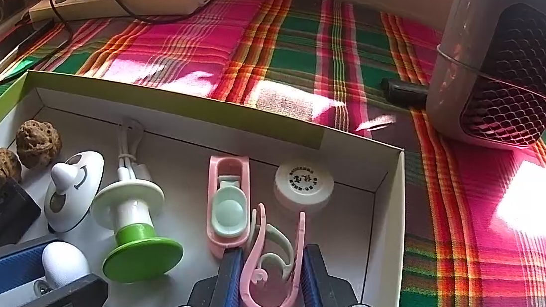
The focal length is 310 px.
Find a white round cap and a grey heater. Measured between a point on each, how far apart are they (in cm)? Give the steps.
White round cap: at (303, 185), depth: about 13.5 cm
Grey heater: at (505, 53), depth: about 12.6 cm
Offset across the image: about 14.2 cm
Depth offset = 13.5 - 12.6 = 0.9 cm
Distance = sqrt(offset across the image^2 + depth offset^2) = sqrt(14.2^2 + 0.9^2) = 14.2 cm
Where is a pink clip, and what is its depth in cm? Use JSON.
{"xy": [271, 282], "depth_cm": 11.7}
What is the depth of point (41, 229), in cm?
12.7
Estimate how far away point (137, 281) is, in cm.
12.0
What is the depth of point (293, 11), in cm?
30.8
